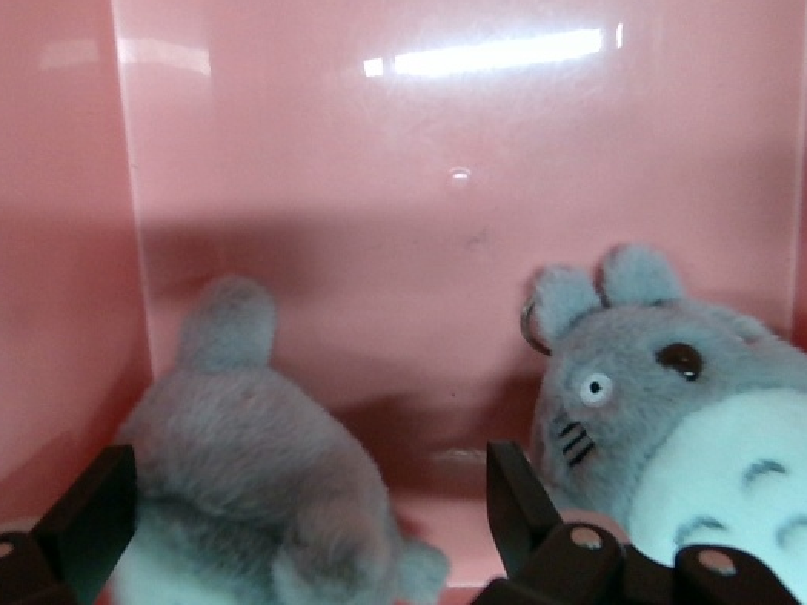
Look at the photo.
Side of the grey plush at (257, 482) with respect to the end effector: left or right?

Left.

